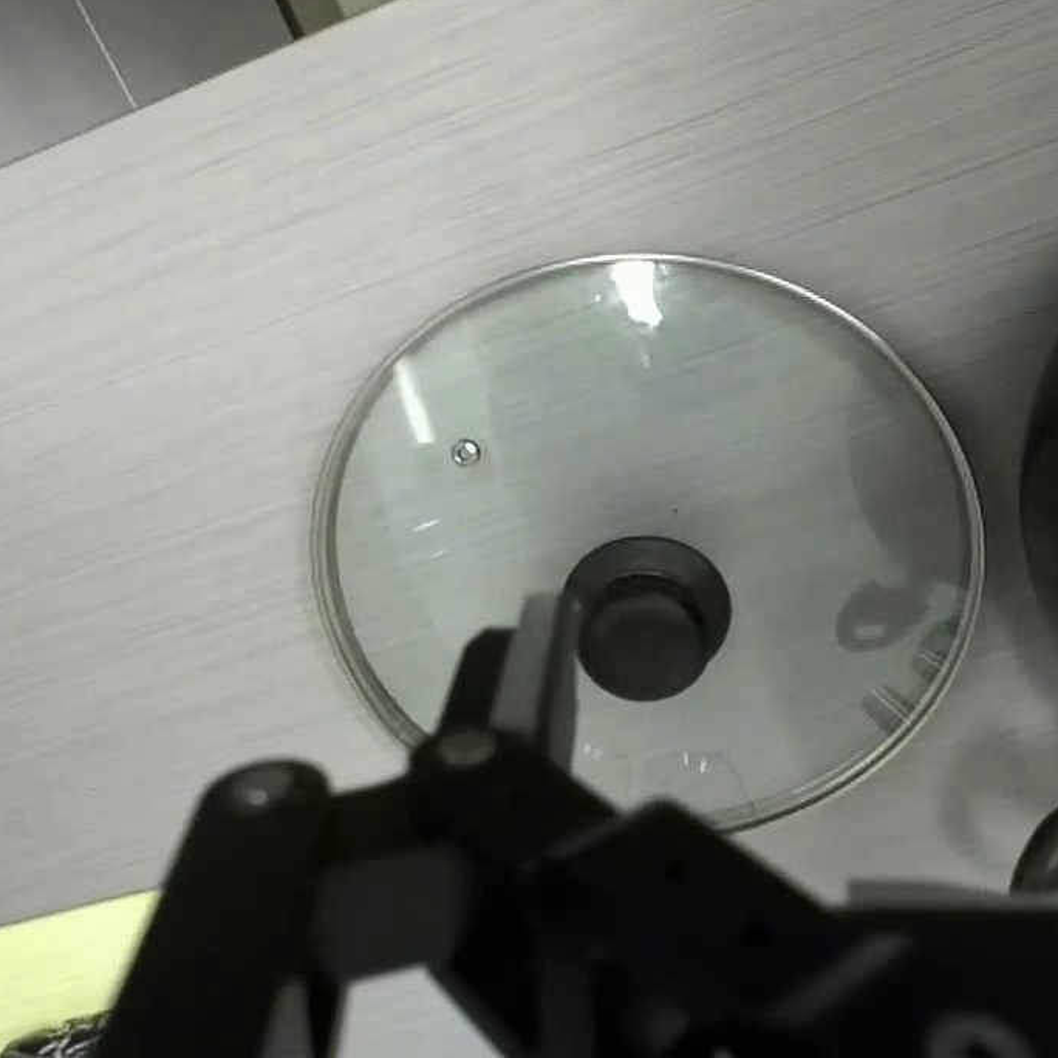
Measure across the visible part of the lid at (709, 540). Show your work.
Real size ≈ 24.4 cm
Endpoints: (332, 442), (973, 610)
Size in the image = √((973 − 332)² + (610 − 442)²) = 663 px
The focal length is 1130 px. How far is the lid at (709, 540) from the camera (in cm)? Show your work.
Depth = focal length × real size / size in the image = 1130 × 24.4 / 663 = 41.6 cm
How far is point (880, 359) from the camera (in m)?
0.389
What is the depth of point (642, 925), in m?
0.086
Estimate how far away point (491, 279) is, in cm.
38.2
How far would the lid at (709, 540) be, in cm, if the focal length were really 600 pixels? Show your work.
Depth = focal length × real size / size in the image = 600 × 24.4 / 663 = 22.1 cm
